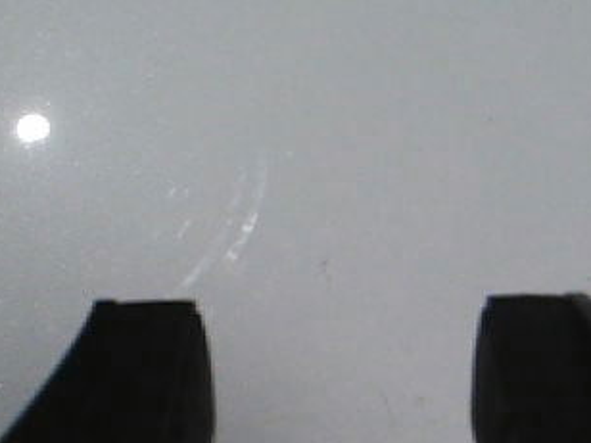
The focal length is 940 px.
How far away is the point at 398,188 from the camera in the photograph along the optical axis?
39.5 centimetres

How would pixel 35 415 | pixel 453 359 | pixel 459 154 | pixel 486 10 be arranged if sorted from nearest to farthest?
pixel 35 415 → pixel 453 359 → pixel 459 154 → pixel 486 10

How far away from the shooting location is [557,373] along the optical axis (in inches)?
3.88

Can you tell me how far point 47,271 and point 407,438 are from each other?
0.482ft

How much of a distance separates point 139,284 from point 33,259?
41mm

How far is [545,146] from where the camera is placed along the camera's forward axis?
41.2cm

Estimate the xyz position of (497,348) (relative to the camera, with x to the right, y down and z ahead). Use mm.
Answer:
(22, 13, 103)

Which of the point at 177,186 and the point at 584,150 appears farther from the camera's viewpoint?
the point at 584,150

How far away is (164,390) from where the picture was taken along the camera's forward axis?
0.093 meters

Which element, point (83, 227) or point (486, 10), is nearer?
point (83, 227)

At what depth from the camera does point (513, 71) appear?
42.9 centimetres

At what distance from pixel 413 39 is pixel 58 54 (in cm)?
16.0

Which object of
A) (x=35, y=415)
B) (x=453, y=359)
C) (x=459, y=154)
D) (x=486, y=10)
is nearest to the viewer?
(x=35, y=415)

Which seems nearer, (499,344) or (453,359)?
(499,344)

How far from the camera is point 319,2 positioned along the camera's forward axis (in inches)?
17.16

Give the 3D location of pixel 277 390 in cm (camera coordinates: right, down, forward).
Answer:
(-0.6, 6.1, 35.3)

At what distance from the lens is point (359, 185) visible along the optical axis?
0.394 metres

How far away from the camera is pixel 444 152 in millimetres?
405

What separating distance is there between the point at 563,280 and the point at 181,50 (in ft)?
0.623

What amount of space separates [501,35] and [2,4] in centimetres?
22.9

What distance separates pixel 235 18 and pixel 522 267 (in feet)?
0.555

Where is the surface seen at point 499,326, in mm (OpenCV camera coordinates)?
(23, 12, 106)

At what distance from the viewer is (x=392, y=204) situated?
1.284ft
